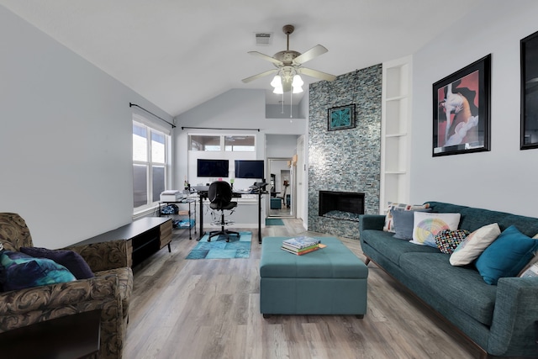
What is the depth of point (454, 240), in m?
2.13
